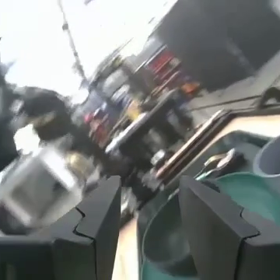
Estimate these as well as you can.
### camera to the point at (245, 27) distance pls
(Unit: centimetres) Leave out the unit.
392.1

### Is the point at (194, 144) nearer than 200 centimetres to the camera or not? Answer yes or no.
yes

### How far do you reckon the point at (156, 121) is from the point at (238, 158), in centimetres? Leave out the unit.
84.9

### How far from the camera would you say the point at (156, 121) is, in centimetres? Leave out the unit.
137.5

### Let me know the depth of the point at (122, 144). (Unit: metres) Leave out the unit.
1.302

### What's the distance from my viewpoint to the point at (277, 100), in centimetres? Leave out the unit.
63.5

